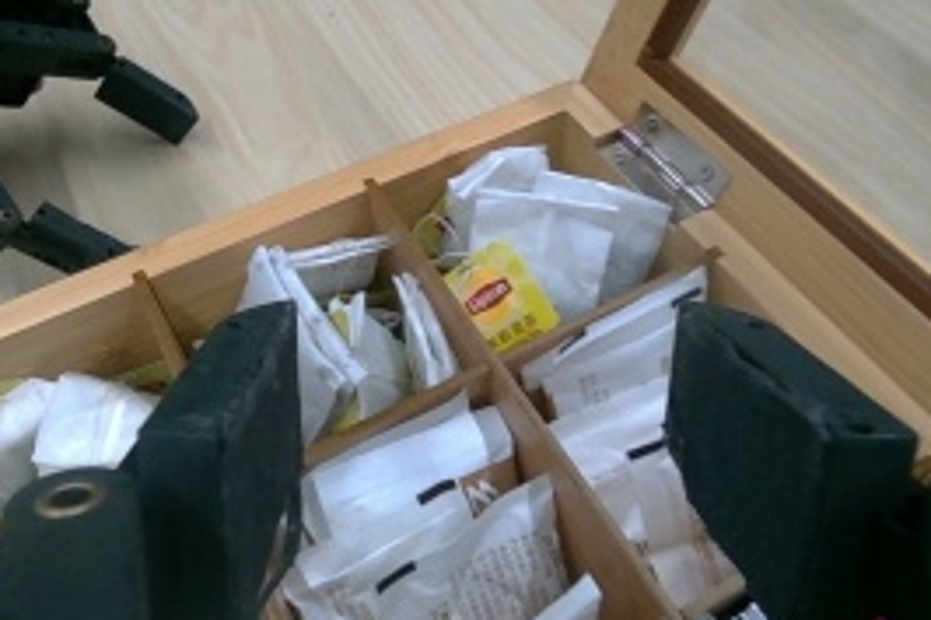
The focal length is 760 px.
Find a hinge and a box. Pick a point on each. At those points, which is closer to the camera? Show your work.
Hinge: at (652, 155), depth ~ 22.5 cm
Box: at (810, 264), depth ~ 19.3 cm
Depths: 19.3 < 22.5
Answer: box
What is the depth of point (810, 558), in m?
0.071
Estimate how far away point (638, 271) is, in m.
0.218
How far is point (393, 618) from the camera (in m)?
0.159
